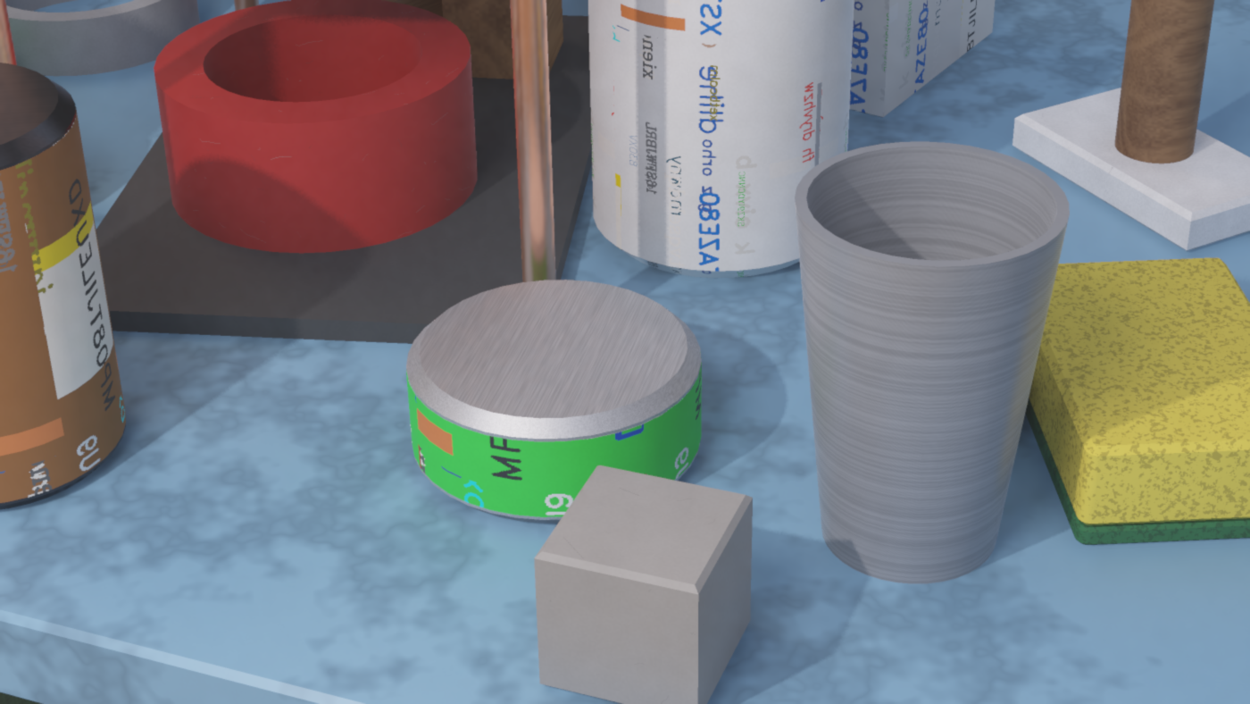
depth of the cup at 922,345
Reply in plain English.
=> 52.0 cm, roughly.
how far is it the sponge at 1146,400 to the cube at 644,589
Reply in plain English.
=> Somewhere around 16.6 cm.
I'd like the distance from the camera to the sponge at 1146,400. Reply in plain English.
=> 58.5 cm or so.
Estimate the extra distance from the camera to the point at 777,366 compared with the cube at 644,589. Reply in plain English.
=> by 15.9 cm
What distance is the point at 646,441 from the camera at? Reply in plain English.
=> Estimated at 58.6 cm.
What's the 3D distance the cup at 922,345 to the point at 646,441? Reply in plain English.
=> Close to 9.7 cm.
Along the viewing direction, how far away is the point at 1104,448? Reply in plain English.
=> About 56.6 cm.
Distance from the point at 938,21 to the point at 1104,448? Reply in plain English.
=> Around 31.3 cm, point to point.
